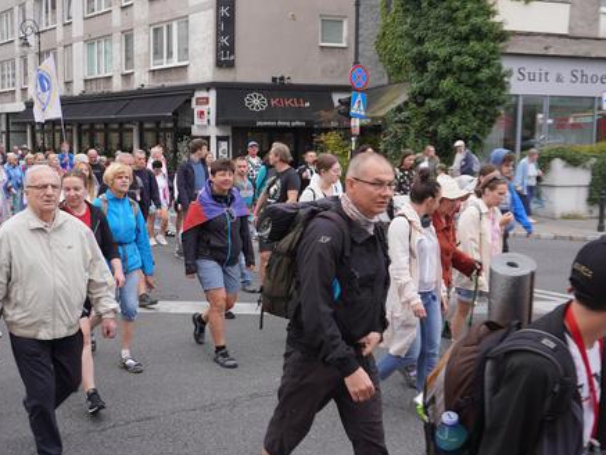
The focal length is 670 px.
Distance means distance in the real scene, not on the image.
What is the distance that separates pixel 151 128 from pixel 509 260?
84.5 ft

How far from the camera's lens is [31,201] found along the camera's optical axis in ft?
12.5

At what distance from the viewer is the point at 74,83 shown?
1255 inches

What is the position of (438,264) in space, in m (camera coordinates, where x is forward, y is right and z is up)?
(5.16, 1.02, -0.28)

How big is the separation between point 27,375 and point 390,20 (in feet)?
62.8

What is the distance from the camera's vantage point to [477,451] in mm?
2108

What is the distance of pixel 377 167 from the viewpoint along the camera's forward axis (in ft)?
10.4

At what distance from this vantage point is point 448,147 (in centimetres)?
1917

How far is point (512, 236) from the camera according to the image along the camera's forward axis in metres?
14.6

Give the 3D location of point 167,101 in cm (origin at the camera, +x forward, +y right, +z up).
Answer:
(2476, -510, 471)

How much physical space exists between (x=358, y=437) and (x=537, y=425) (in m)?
1.41

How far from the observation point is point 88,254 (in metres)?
4.09

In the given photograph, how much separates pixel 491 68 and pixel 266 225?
16.7 metres

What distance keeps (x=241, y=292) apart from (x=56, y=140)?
99.5 ft

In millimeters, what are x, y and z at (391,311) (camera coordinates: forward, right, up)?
(4814, 624, -594)

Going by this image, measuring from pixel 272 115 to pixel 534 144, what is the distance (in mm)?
8613

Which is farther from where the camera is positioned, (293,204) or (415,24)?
(415,24)

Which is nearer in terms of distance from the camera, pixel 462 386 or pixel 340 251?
pixel 462 386

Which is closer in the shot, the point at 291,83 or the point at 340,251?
the point at 340,251

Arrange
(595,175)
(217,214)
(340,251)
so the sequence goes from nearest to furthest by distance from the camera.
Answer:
(340,251)
(217,214)
(595,175)

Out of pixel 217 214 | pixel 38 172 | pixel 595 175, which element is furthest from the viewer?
pixel 595 175

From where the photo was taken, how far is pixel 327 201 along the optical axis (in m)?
3.26

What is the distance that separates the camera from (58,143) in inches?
1412
